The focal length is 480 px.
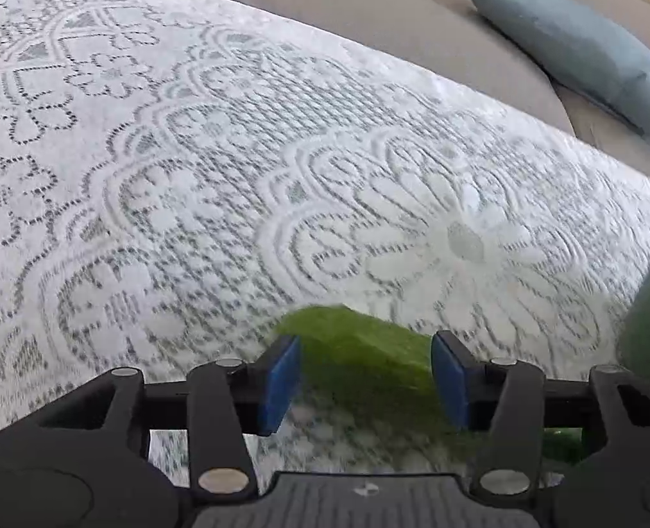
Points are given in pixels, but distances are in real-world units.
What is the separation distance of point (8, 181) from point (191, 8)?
11.76 inches

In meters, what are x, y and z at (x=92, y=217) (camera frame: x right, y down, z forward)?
(-0.117, -0.021, 0.219)

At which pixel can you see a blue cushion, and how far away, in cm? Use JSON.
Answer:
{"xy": [588, 51], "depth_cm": 65.0}

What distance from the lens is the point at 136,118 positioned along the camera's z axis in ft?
0.908

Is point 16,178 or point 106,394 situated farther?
point 16,178

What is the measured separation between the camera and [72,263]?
19.9 centimetres

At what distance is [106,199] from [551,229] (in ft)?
1.069

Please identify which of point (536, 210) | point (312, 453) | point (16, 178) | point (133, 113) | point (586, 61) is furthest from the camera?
point (586, 61)

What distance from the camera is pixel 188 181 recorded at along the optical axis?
0.850 feet

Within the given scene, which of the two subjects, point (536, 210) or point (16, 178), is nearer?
point (16, 178)

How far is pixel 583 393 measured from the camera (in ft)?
0.291

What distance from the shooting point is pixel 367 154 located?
338 millimetres

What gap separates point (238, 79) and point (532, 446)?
345mm

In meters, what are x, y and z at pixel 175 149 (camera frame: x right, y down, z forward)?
(-0.090, -0.067, 0.270)

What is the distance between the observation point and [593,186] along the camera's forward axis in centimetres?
45.7

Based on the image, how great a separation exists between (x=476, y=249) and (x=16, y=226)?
0.272m

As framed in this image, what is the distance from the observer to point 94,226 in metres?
0.216

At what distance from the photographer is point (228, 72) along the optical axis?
1.158ft
